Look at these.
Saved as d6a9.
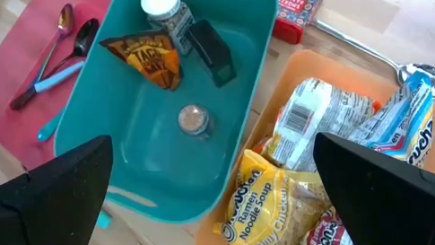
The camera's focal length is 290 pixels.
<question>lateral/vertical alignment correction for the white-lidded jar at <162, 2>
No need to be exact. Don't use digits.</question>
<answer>Five centimetres to the left, then four centimetres up.</answer>
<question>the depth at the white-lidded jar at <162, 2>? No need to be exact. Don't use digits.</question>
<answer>Thirty-three centimetres.</answer>
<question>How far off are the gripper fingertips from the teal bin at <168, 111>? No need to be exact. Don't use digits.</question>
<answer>Thirty-one centimetres.</answer>
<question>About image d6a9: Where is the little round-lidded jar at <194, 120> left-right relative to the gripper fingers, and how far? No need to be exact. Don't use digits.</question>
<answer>One centimetre to the left.</answer>
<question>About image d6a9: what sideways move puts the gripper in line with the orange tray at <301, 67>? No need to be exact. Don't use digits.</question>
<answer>Twelve centimetres to the right.</answer>
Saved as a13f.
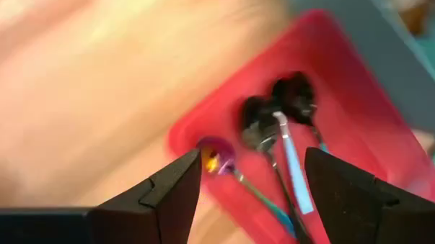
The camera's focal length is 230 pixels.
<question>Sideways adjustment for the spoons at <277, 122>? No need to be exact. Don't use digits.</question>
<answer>Four centimetres to the right.</answer>
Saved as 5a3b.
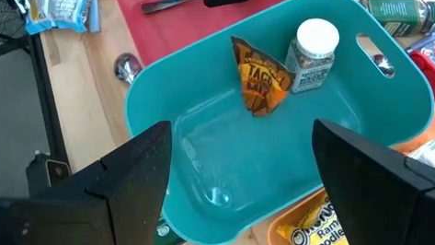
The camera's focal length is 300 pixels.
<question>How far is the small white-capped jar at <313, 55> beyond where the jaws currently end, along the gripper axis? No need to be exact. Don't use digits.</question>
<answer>Twenty-two centimetres.</answer>
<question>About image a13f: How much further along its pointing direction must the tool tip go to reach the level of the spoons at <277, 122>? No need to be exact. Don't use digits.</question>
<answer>Thirteen centimetres.</answer>
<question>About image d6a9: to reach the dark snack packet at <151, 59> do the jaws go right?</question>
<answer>No.</answer>
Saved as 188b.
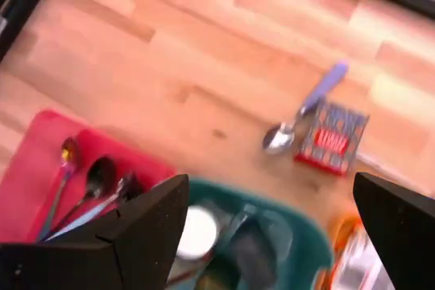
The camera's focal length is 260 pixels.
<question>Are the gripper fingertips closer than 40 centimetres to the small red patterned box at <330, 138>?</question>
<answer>Yes.</answer>
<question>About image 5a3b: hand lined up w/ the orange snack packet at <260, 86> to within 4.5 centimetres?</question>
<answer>No.</answer>
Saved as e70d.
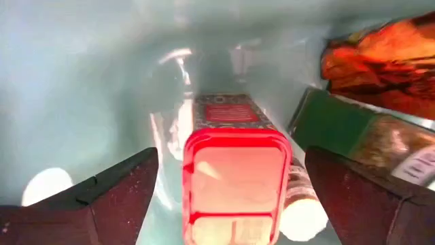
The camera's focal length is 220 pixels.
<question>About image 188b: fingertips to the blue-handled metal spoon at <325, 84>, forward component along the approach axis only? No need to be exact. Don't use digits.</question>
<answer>Twenty-seven centimetres.</answer>
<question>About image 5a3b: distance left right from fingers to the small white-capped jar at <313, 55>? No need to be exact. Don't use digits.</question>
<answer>Nine centimetres to the right.</answer>
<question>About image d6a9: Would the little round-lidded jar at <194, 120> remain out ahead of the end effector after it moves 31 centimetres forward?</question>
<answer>No.</answer>
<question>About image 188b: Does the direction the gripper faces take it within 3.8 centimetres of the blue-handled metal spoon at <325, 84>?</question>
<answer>No.</answer>
